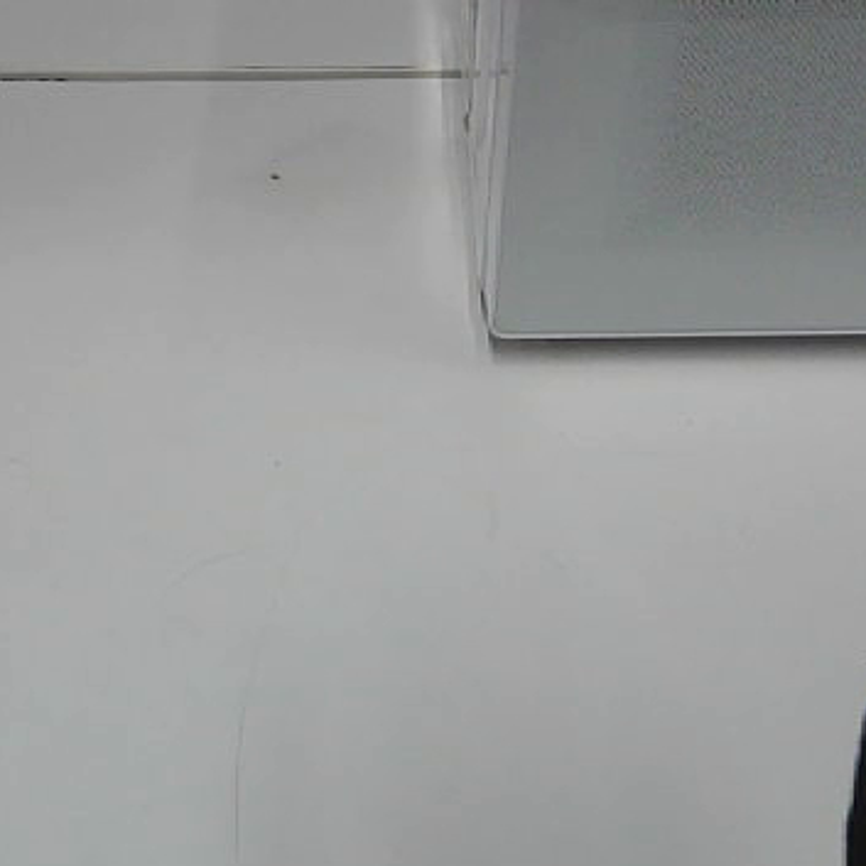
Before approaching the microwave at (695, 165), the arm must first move 5.0 inches to the right and 1.6 inches up.
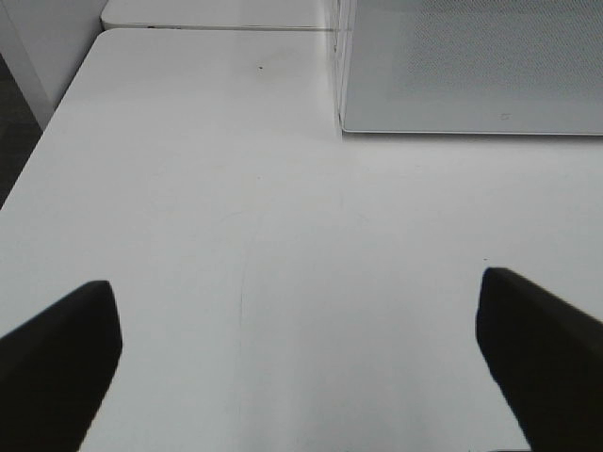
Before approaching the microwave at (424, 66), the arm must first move 5.1 inches to the right and 1.5 inches up.
